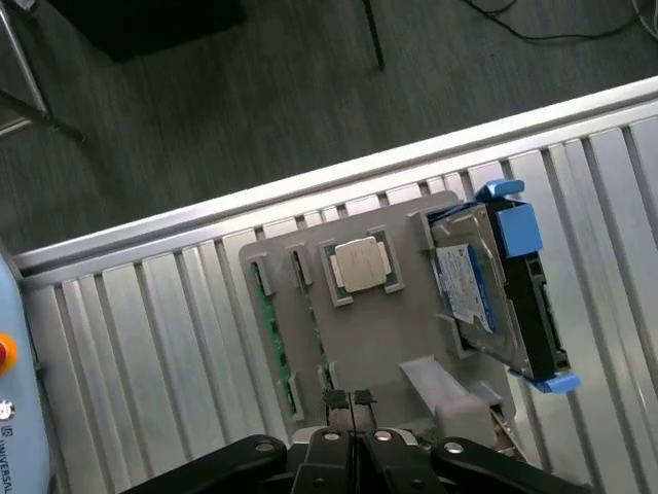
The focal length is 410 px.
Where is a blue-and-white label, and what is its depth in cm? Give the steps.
Position in the image: (460, 273)
Opposite edges: (452, 246), (471, 323)
Apparent span = √((471 - 452)² + (323 - 246)²) = 79 px
Actual span ≈ 5.9 cm
Depth = focal length · actual span / apparent span = 410 · 5.9 / 79 = 30.6 cm
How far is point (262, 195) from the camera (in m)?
0.383
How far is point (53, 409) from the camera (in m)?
0.377
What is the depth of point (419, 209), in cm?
37.3
